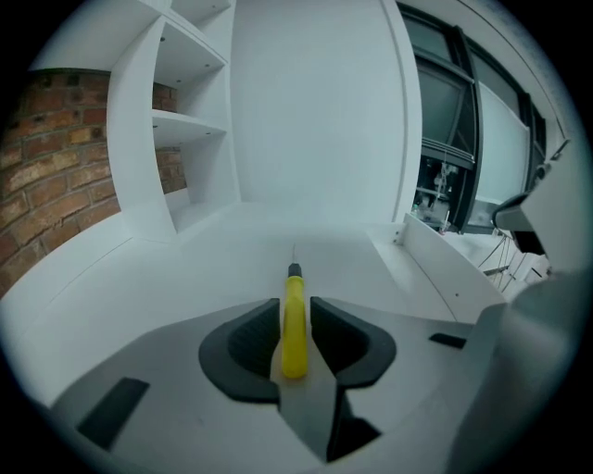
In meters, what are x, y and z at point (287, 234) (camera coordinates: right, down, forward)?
(-0.014, 0.003, 0.255)

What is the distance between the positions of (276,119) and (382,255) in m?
0.754

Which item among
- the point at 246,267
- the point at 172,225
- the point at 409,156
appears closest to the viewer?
the point at 246,267

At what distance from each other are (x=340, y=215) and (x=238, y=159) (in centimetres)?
65.4

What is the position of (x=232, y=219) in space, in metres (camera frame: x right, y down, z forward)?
(-0.153, -0.032, 0.319)

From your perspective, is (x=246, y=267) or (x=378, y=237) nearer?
(x=246, y=267)

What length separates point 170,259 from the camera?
17.3 centimetres

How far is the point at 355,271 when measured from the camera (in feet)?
0.539

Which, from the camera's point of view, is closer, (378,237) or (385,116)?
(378,237)

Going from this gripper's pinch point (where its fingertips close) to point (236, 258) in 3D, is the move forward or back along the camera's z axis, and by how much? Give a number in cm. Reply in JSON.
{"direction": "forward", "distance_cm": 7.8}

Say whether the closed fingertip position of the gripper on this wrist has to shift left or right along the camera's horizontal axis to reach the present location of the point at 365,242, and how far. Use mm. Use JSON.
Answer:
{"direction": "right", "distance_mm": 113}

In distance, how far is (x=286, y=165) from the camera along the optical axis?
0.682m

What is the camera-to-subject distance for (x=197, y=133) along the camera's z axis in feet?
1.001

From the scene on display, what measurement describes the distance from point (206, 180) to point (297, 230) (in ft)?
1.320

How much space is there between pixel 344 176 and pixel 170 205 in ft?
2.522

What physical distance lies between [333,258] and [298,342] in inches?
4.89

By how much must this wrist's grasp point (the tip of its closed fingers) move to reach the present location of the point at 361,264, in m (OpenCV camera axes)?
(0.082, -0.011, 0.066)

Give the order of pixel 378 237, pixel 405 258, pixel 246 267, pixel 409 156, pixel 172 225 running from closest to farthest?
1. pixel 246 267
2. pixel 172 225
3. pixel 405 258
4. pixel 378 237
5. pixel 409 156

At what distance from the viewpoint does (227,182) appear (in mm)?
429

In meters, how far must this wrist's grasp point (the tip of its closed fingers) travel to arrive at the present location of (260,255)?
0.108

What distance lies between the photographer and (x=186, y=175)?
1.390 ft

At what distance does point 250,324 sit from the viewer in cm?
6.7

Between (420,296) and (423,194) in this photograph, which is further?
(423,194)

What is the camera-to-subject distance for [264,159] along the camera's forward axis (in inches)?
26.79

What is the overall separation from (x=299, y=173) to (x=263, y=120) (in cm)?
33.6

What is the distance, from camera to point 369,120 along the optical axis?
522 millimetres

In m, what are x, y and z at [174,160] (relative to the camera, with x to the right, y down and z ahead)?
(-0.500, -0.301, 0.431)
